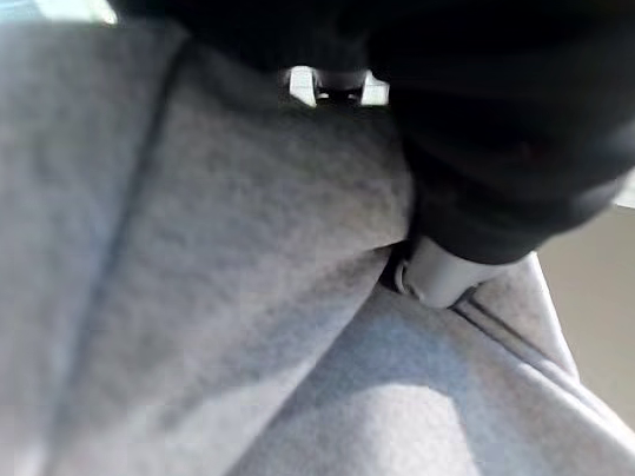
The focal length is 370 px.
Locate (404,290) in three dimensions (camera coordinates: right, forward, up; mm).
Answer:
(24, 102, -15)

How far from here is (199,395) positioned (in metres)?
0.068

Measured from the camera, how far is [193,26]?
0.065 metres

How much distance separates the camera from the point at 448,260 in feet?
0.278

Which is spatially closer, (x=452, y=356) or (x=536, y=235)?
(x=536, y=235)

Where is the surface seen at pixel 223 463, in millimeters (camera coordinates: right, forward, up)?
(-19, 72, -45)

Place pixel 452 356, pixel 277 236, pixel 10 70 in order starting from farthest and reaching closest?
pixel 452 356 > pixel 277 236 > pixel 10 70

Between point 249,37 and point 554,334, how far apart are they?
0.315 feet

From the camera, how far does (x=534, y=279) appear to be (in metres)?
0.091

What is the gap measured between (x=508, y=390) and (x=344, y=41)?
8.8 cm

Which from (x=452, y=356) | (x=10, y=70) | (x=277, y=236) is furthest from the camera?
(x=452, y=356)

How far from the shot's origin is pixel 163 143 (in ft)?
0.203

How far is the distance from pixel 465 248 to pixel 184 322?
5.9 centimetres

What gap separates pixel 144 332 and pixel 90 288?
0.43 inches

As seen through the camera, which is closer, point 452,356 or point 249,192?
point 249,192

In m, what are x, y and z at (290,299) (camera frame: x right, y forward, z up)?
(-0.006, 0.077, -0.013)

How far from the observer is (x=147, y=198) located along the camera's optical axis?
6.2cm

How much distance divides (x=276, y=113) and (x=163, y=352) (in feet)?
0.157

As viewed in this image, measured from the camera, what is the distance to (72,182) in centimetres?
5.5

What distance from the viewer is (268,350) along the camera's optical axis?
0.249 ft

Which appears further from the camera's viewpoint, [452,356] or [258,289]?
[452,356]

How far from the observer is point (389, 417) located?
0.277ft

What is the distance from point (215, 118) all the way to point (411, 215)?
47 mm
